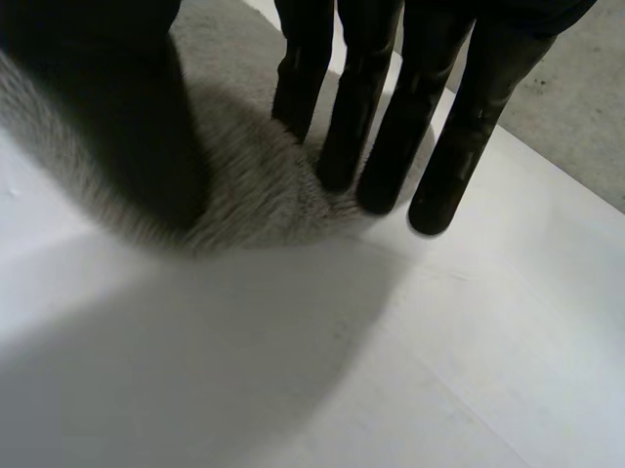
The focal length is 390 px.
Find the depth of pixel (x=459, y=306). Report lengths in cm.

Looks like 18.3 cm.

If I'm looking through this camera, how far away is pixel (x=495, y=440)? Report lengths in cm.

Depth: 13.5 cm.

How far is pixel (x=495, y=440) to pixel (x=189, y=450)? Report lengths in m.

Looks like 0.106 m.

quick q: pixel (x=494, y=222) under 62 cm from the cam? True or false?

True

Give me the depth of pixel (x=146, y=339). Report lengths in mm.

Roughly 105 mm.

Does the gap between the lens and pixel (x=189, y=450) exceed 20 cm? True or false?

False

